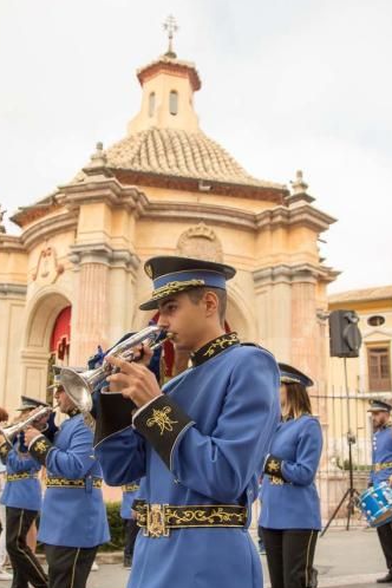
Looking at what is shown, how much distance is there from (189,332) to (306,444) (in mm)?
3016

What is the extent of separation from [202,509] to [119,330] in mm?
12379

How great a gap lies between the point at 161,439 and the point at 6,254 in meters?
17.7

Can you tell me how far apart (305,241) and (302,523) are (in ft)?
39.4

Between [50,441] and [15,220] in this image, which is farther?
[15,220]

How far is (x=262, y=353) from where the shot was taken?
102 inches

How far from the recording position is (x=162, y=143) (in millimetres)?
19487

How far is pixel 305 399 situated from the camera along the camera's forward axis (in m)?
5.58

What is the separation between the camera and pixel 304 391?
5.62 m

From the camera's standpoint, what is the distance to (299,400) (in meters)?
5.56

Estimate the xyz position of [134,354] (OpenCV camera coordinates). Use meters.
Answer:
(-0.27, 0.27, 2.70)

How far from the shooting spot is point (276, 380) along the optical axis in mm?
2584

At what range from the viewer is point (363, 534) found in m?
12.7

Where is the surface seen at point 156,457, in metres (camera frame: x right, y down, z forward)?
(-0.17, 0.70, 2.61)

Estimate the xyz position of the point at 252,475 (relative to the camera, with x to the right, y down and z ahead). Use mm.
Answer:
(223, 721, 2435)

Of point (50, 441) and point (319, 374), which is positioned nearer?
point (50, 441)

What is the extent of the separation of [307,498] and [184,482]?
318cm

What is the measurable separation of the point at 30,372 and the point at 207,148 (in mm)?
8806

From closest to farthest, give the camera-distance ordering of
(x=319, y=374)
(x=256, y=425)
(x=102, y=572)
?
(x=256, y=425), (x=102, y=572), (x=319, y=374)

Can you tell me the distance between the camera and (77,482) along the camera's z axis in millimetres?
5023

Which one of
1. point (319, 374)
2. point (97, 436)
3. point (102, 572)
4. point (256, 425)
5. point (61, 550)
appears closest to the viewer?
point (256, 425)

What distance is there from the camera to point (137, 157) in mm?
18219

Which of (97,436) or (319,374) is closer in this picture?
(97,436)
